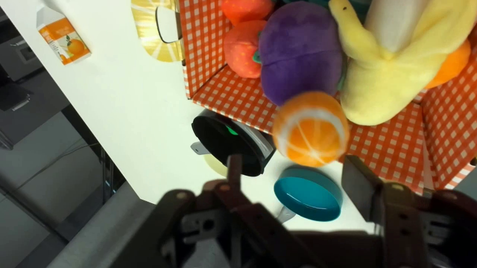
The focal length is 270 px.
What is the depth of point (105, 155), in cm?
293.7
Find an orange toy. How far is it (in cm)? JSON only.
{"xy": [311, 128], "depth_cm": 16.8}
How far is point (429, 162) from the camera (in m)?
0.252
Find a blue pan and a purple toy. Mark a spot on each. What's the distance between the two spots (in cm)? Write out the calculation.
Blue pan: pixel (309, 197), depth ≈ 47.9 cm
Purple toy: pixel (301, 48), depth ≈ 19.3 cm
Gap across the image ≈ 18.8 cm
Depth gap = 47.9 - 19.3 = 28.6 cm
Total distance = √(gap across the image² + depth gap²) = √(18.8² + 28.6²) = 34.2 cm
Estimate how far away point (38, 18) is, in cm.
48.5
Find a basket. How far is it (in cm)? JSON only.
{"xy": [238, 100], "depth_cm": 30.9}
